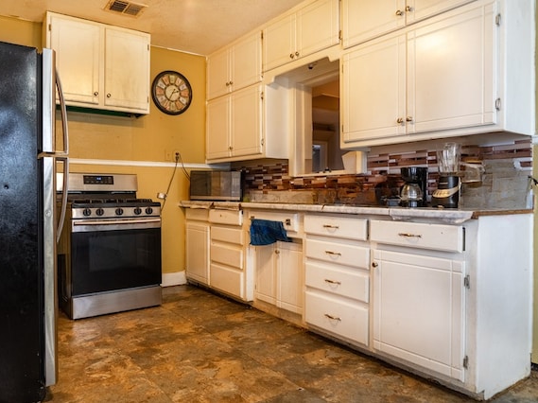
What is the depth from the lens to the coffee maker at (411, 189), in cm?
244.1
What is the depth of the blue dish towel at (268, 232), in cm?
307.0
